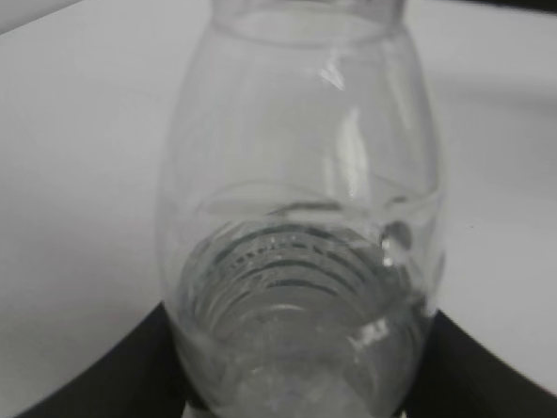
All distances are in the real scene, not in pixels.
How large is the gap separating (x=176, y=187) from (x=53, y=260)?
7.5 cm

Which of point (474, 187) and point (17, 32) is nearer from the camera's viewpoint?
point (474, 187)

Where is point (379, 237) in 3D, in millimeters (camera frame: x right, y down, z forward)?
(51, 15, 236)

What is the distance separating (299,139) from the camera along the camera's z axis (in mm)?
304

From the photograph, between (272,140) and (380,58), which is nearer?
(272,140)

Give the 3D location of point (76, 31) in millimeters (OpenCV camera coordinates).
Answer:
(-184, -162, 421)

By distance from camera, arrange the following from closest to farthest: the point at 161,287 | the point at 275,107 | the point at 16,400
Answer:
the point at 16,400 → the point at 161,287 → the point at 275,107

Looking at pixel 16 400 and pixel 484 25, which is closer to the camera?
pixel 16 400

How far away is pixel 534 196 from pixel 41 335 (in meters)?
0.252

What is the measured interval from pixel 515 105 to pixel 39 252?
31.7 cm

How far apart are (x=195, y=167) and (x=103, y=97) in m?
0.106

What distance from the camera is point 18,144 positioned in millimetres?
288

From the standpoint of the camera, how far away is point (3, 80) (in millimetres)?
349

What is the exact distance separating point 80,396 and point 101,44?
38.8 centimetres

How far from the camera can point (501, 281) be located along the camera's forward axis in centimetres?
21.1

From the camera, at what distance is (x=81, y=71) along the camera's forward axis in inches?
14.29

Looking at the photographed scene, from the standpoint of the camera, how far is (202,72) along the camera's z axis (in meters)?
0.367

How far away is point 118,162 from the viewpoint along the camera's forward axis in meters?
0.275

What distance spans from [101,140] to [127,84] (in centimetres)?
7.6

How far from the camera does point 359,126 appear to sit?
0.315 m

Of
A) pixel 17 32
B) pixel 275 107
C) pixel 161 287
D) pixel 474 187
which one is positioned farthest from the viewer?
pixel 17 32

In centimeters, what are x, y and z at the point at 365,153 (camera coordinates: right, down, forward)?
(5.5, -3.5, 29.1)

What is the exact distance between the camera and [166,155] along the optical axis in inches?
11.37
